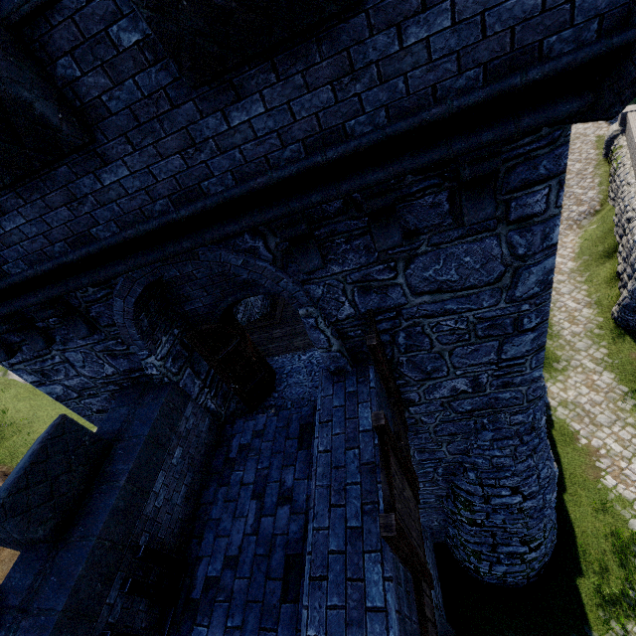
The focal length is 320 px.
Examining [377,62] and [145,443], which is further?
[145,443]

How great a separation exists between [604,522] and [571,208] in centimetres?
1939

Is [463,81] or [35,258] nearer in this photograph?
[463,81]

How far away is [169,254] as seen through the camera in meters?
3.77

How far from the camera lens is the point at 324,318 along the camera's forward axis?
479 centimetres

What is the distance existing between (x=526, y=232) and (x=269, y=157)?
10.00 feet

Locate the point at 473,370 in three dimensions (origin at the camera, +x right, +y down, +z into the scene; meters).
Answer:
(2.66, 0.89, 5.43)

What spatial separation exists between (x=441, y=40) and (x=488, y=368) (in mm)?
4637

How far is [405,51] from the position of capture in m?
2.38

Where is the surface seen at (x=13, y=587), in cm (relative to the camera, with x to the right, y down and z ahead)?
(-380, 337, 397)

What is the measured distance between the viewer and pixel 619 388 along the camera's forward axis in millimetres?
13688

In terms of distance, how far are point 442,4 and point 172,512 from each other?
6.97 m

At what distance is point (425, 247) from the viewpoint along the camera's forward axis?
13.0 feet

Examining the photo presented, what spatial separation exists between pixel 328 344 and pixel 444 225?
7.67 feet

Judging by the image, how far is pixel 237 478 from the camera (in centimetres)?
588

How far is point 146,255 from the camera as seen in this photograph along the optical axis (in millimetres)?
3812

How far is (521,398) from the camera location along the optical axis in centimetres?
589

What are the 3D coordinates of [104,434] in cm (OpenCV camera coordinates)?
(-367, 201, 548)

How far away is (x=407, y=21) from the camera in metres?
2.27

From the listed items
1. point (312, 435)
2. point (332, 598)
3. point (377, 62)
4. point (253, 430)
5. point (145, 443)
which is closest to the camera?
point (377, 62)

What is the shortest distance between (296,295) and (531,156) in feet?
10.1

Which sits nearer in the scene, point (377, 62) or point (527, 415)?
point (377, 62)

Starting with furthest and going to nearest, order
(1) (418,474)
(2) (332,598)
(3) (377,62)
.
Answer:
1. (1) (418,474)
2. (2) (332,598)
3. (3) (377,62)
